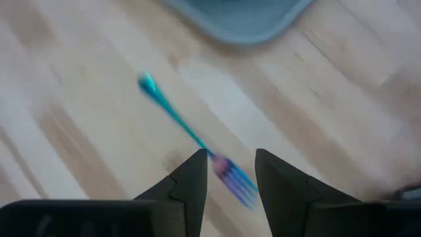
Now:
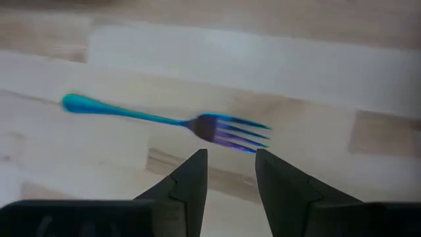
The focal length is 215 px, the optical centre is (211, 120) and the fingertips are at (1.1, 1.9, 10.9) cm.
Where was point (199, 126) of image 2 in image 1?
[219, 165]
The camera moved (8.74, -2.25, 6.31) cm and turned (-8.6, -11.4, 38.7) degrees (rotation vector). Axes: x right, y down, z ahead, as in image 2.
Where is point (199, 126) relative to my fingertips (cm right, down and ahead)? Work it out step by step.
In image 1: (219, 165)
Lens distortion: small
With the camera's turn undone = (219, 165) rotated by (8.6, 11.4, -38.7) degrees = (276, 106)
Disparity in x = 276 − 199 = 77 px
Pixels from centre = 276 − 211 = 65 px
Depth = (focal length × move right − pixels from centre × move ahead) / disparity = (215 × 8.74 − 65 × 6.31) / 77 = (1879.1 − 410.15) / 77 = 1468.95 / 77 = 19.1 cm
Right of the camera = (x − centre x) × depth / focal length = (199 − 211) × 19.1 / 215 = -1.1 cm
Down from the camera = (y − centre y) × depth / focal length = (126 − 120) × 19.1 / 215 = 0.5 cm
Offset = (right, down, depth) − fingertips = (-1.1, 0.5, 19.1) − (1.1, 1.9, 10.9) = (-2.2, -1.4, 8.2) cm
Would closing now pinch that exact spot? no
